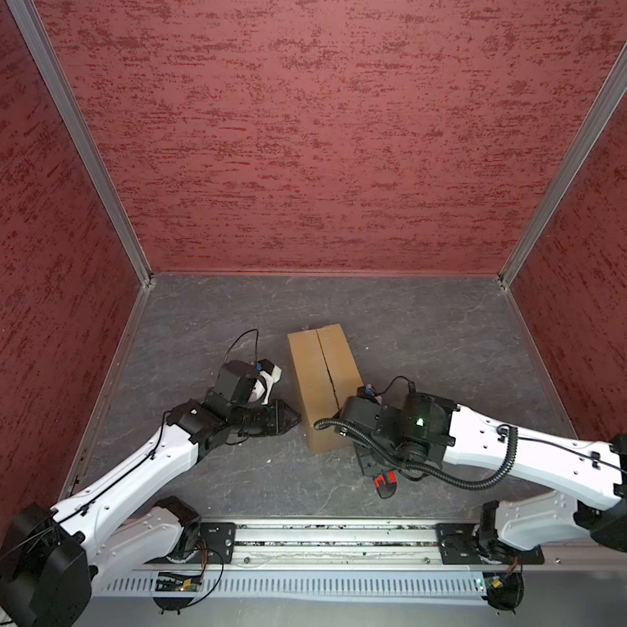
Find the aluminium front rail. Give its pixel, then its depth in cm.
(265, 544), 76.6 cm
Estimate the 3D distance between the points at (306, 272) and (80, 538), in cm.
96.5
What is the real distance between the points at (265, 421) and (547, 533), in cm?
47.4
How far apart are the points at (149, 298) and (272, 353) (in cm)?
45.6
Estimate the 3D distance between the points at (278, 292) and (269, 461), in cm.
51.8
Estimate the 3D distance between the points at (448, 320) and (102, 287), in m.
0.984
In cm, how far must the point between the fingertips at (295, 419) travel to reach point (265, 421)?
10.9
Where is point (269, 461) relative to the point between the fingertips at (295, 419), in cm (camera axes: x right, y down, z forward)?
-6.1, 11.5, 6.7
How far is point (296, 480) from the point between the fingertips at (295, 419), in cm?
15.2
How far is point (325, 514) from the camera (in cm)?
79.4
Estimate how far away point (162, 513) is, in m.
0.643
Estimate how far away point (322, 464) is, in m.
0.858
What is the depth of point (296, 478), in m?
0.836
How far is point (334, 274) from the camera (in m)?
1.267
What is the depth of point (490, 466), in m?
0.468
